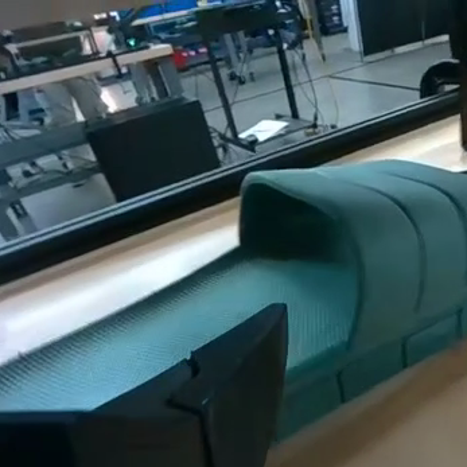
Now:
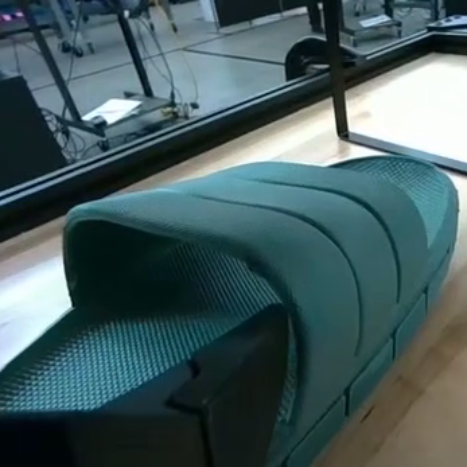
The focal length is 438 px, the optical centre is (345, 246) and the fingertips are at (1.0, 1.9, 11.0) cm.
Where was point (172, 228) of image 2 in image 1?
[303, 194]
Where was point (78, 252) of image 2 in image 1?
[248, 205]
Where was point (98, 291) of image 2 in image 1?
[258, 234]
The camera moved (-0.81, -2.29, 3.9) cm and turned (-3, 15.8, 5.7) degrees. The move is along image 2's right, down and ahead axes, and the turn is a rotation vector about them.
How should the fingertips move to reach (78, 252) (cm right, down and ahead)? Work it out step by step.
Same point in image 1: (248, 205)
Lens distortion: small
Corrected for the turn = (248, 205) rotated by (3, -15.8, -5.7) degrees = (103, 193)
Disparity in y = 193 - 252 = -59 px
Pixels from centre = 193 - 246 = -53 px
Depth = (focal length * move down - pixels from centre * move ahead) / disparity = (438 * (-2.29) - (-53) * 3.9) / (-59) = (-1003.02 - (-206.7)) / (-59) = -796.32 / (-59) = 13.5 cm
Right of the camera = (x - centre x) * depth / focal length = (78 - 345) * 13.5 / 438 = -8.2 cm
Down from the camera = (y - centre y) * depth / focal length = (252 - 246) * 13.5 / 438 = 0.2 cm
From the fingertips = (right, down, depth) - fingertips = (-8.2, 0.2, 13.5) - (1.0, 1.9, 11.0) = (-9.2, -1.7, 2.5) cm
Between the fingers? no
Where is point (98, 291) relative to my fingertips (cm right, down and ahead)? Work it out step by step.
Same point in image 1: (258, 234)
Lens distortion: small
Corrected for the turn = (258, 234) rotated by (3, -15.8, -5.7) degrees = (119, 225)
Disparity in y = 225 - 291 = -66 px
Pixels from centre = 225 - 246 = -21 px
Depth = (focal length * move down - pixels from centre * move ahead) / disparity = (438 * (-2.29) - (-21) * 3.9) / (-66) = (-1003.02 - (-81.9)) / (-66) = -921.12 / (-66) = 14.0 cm
Right of the camera = (x - centre x) * depth / focal length = (98 - 345) * 14.0 / 438 = -7.9 cm
Down from the camera = (y - centre y) * depth / focal length = (291 - 246) * 14.0 / 438 = 1.4 cm
From the fingertips = (right, down, depth) - fingertips = (-7.9, 1.4, 14.0) - (1.0, 1.9, 11.0) = (-8.9, -0.5, 3.0) cm
Between the fingers? no
